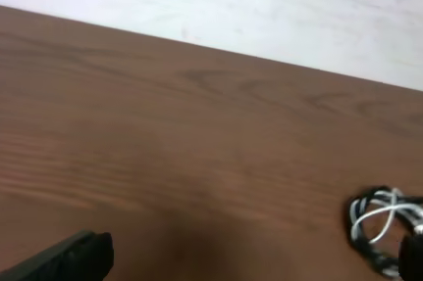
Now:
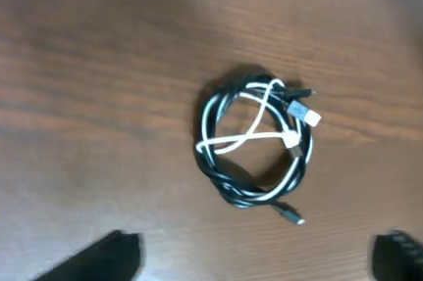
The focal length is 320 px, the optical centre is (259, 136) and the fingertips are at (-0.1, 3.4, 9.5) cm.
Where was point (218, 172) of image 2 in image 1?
[371, 248]
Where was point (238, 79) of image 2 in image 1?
[368, 190]
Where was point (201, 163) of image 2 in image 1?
[356, 245]
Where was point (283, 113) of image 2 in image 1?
[409, 212]
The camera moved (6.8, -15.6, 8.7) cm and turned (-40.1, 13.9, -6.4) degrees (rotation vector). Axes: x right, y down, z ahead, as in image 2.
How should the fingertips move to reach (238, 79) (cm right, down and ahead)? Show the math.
Match in image 1: (368, 190)
Lens distortion: small
Without the rotation = (368, 190) rotated by (40.1, -13.9, 6.4) degrees = (299, -41)
Parallax in y = -41 - 79 = -120 px
Pixels from centre = -41 - 136 = -177 px
Depth = (focal length * move down - pixels from centre * move ahead) / parallax = (320 * (-15.6) - (-177) * 8.7) / (-120) = (-4992 - (-1539.9)) / (-120) = -3452.1 / (-120) = 28.8 cm
Right of the camera = (x - centre x) * depth / focal length = (238 - 259) * 28.8 / 320 = -1.9 cm
Down from the camera = (y - centre y) * depth / focal length = (79 - 136) * 28.8 / 320 = -5.1 cm
Offset = (right, down, depth) - fingertips = (-1.9, -5.1, 28.8) - (-0.1, 3.4, 9.5) = (-1.8, -8.5, 19.3) cm
Would closing now pinch that exact spot? no
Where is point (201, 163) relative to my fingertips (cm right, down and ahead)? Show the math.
Match in image 1: (356, 245)
Lens distortion: small
Without the rotation = (356, 245) rotated by (40.1, -13.9, 6.4) degrees = (274, 17)
Parallax in y = 17 - 163 = -146 px
Pixels from centre = 17 - 136 = -119 px
Depth = (focal length * move down - pixels from centre * move ahead) / parallax = (320 * (-15.6) - (-119) * 8.7) / (-146) = (-4992 - (-1035.3)) / (-146) = -3956.7 / (-146) = 27.1 cm
Right of the camera = (x - centre x) * depth / focal length = (201 - 259) * 27.1 / 320 = -4.9 cm
Down from the camera = (y - centre y) * depth / focal length = (163 - 136) * 27.1 / 320 = 2.3 cm
Offset = (right, down, depth) - fingertips = (-4.9, 2.3, 27.1) - (-0.1, 3.4, 9.5) = (-4.8, -1.1, 17.6) cm
Would closing now pinch that exact spot? no
